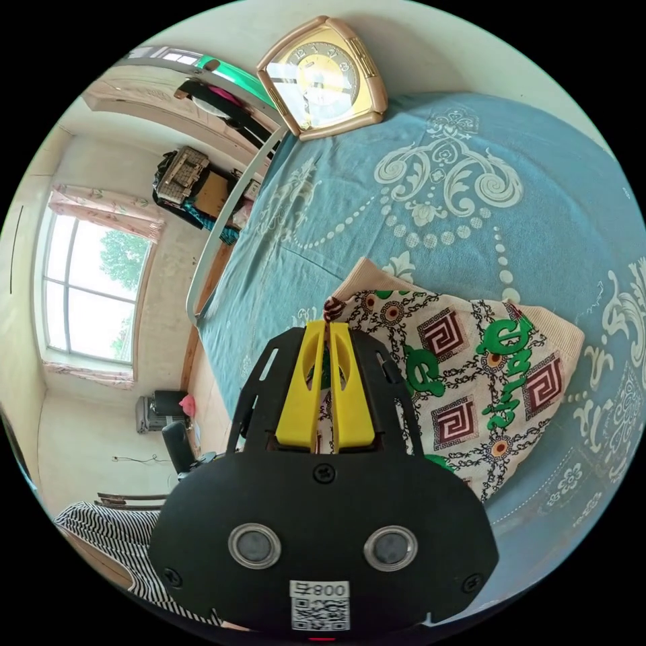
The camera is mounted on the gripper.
Q1. Going by depth from the camera, is the spot at pixel <231, 398> the nearer one relative to the spot at pixel <458, 359>?
A1. No.

Q2. Does the camera see the spot at pixel <198, 412> at a greater distance than the spot at pixel <219, 406>?
A2. Yes.

Q3. What's the length of the vector from the spot at pixel <219, 406> to the spot at pixel <482, 319>?
A3. About 2.908 m.

Q4. What's the camera depth reading for the spot at pixel <324, 200>?
A4. About 0.396 m.

Q5. Pick the farther one: the spot at pixel <482, 319> or the spot at pixel <471, 253>.
A5. The spot at pixel <471, 253>.

